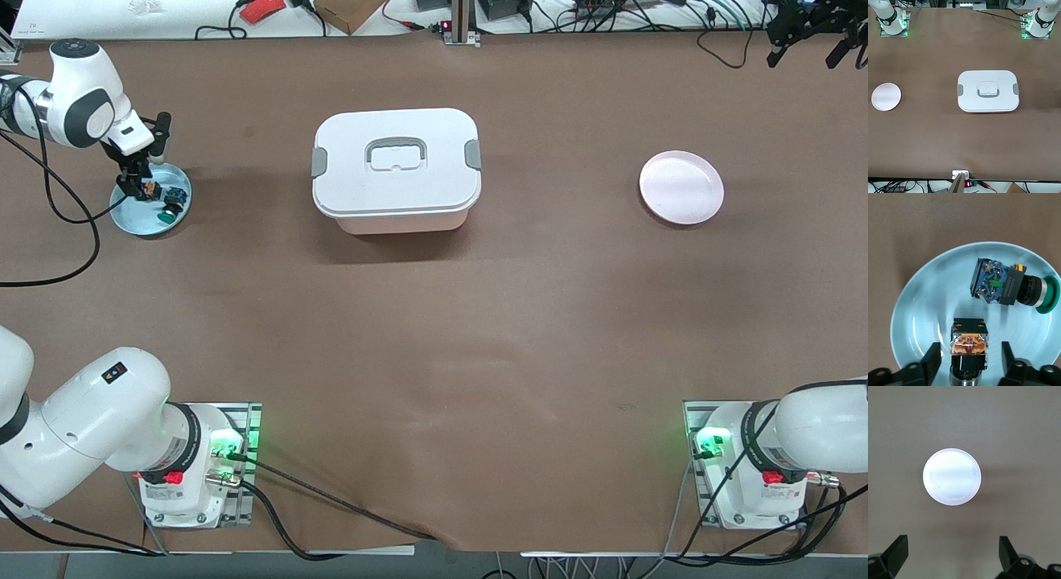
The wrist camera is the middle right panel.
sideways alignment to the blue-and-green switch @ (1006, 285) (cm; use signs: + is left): -3
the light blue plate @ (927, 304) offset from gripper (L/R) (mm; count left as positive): 44
